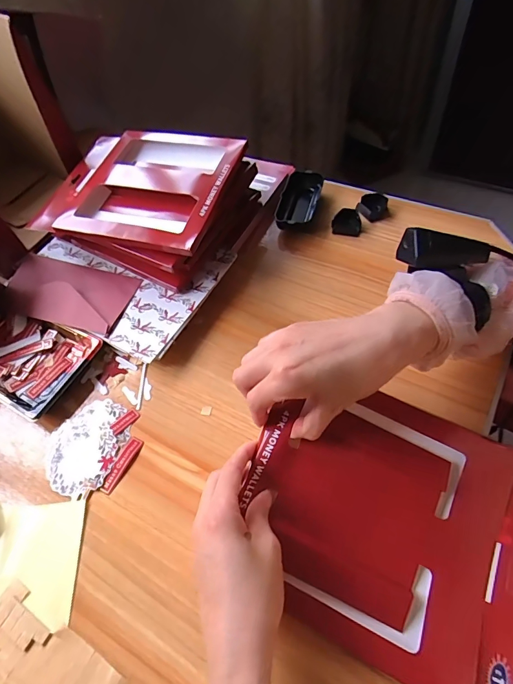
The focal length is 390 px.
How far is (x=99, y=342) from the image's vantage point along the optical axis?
1.491 ft

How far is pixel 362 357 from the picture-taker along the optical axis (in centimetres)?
28.5

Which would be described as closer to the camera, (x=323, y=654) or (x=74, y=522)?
(x=323, y=654)

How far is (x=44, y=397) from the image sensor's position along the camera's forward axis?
0.45m

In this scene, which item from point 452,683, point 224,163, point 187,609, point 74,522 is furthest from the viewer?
point 224,163

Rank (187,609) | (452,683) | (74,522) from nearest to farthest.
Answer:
(452,683)
(187,609)
(74,522)

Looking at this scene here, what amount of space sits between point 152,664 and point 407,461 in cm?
26.1

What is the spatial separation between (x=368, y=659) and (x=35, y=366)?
44.0 cm

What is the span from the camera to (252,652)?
232mm

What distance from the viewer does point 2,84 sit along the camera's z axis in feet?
1.74

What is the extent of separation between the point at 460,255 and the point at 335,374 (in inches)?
6.10

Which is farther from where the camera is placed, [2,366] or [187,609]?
[2,366]

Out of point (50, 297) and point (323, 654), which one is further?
point (50, 297)

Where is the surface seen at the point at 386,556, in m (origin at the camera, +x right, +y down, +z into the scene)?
(0.105, 0.174, 0.314)

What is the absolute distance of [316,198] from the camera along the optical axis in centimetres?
55.3

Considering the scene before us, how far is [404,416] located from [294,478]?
0.364ft

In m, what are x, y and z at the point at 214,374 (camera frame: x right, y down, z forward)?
(-0.047, 0.037, 0.438)

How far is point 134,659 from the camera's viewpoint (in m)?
0.31

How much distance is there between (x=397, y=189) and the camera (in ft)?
5.96

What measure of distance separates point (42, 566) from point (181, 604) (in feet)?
0.44

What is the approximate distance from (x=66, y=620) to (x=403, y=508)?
29.7 centimetres

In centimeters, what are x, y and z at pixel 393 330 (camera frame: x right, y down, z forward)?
(10.2, -0.8, 29.0)

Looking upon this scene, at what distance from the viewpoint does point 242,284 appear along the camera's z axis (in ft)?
1.66
